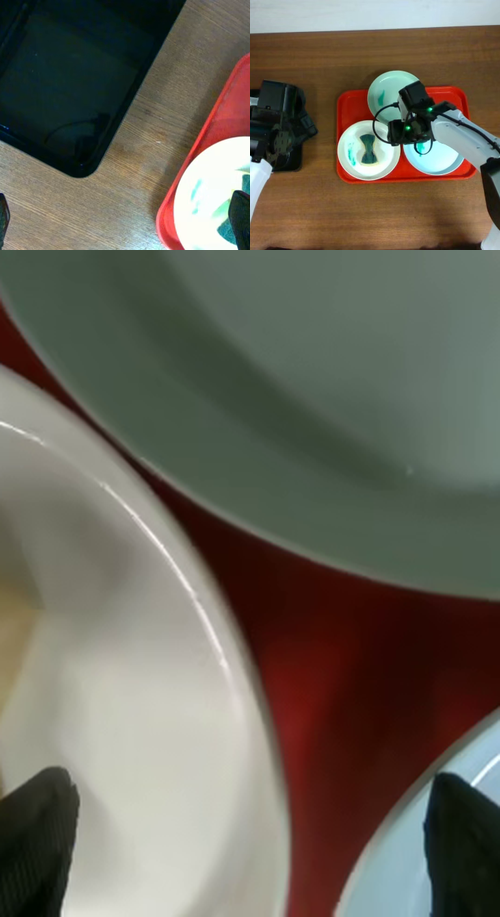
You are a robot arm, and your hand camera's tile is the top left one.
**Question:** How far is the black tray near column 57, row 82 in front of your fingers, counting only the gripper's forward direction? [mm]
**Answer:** Around 218 mm.

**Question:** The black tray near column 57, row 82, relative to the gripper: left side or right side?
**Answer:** Left.

